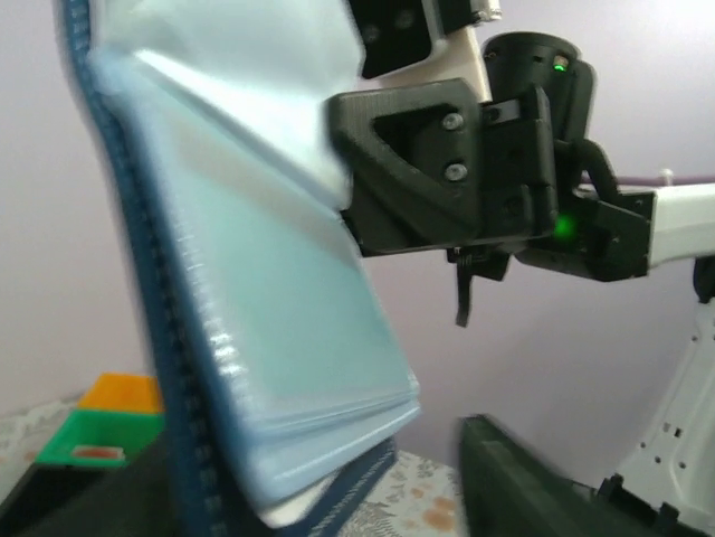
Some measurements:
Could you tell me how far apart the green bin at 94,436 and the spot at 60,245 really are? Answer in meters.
Around 0.292 meters, point to point.
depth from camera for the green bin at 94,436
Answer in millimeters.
Maybe 560 millimeters.
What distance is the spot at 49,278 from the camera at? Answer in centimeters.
The camera is 67.7 centimeters from the spot at 49,278.
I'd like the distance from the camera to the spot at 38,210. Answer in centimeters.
Depth: 63.8 centimeters.
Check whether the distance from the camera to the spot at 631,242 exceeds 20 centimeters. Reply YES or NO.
YES
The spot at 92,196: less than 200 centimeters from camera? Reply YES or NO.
YES
